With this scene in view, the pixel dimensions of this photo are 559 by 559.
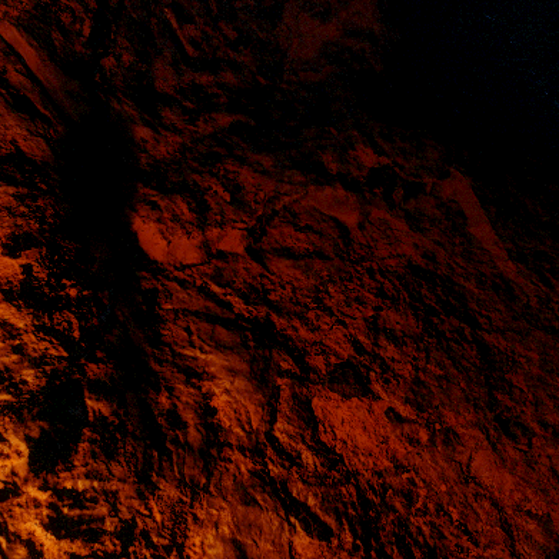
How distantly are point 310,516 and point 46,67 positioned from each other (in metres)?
2.33

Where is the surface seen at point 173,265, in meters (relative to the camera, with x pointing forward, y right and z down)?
(2.30, -0.51, -0.06)

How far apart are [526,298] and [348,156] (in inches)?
46.2

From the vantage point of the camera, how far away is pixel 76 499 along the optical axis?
171cm

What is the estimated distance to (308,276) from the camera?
225cm

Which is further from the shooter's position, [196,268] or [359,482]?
[196,268]

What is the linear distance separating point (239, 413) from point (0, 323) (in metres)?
1.05

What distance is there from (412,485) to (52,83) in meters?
2.44

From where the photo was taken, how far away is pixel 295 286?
7.35ft

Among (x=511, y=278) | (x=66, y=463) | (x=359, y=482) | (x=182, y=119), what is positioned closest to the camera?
(x=66, y=463)

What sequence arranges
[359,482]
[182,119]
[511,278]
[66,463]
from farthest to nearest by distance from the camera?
[182,119]
[511,278]
[359,482]
[66,463]

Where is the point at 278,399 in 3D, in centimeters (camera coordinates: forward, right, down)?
(205, 0, 55)

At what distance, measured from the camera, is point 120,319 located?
6.90ft

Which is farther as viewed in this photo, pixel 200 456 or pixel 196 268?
pixel 196 268

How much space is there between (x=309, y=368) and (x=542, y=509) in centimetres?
115

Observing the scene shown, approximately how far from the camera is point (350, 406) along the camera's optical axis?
2.00m

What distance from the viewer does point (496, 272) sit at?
2234 millimetres

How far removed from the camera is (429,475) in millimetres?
1880

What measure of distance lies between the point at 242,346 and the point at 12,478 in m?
1.02

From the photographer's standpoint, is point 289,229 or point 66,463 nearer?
point 66,463

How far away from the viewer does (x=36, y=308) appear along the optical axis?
1977 mm

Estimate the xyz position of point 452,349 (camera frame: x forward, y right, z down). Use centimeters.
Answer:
(206, 81, 33)

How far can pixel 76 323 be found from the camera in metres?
2.00
